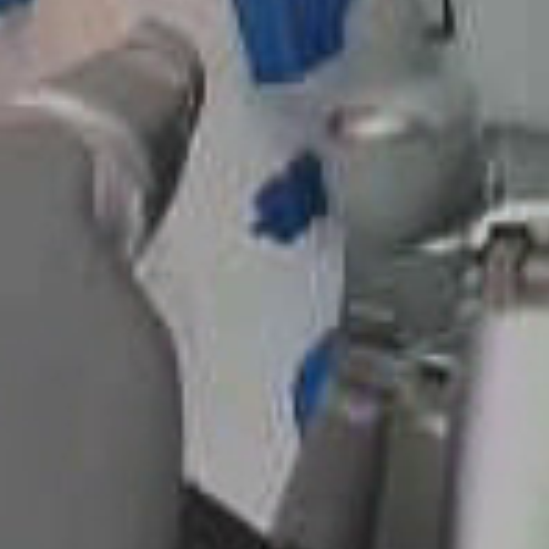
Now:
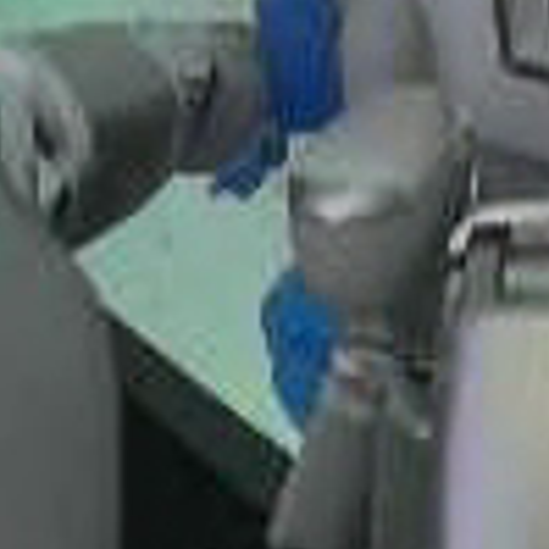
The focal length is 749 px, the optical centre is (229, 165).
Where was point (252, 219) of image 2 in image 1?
[293, 270]
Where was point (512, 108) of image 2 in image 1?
out of view
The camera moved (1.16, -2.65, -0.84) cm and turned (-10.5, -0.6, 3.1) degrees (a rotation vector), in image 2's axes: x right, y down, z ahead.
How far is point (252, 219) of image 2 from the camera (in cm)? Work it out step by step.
In image 1: (293, 270)
Lens distortion: too large to triangulate
Depth ≈ 22.5 cm
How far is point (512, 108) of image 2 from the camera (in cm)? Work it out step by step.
In image 1: out of view, so can't triangulate
Depth ≈ 12.0 cm
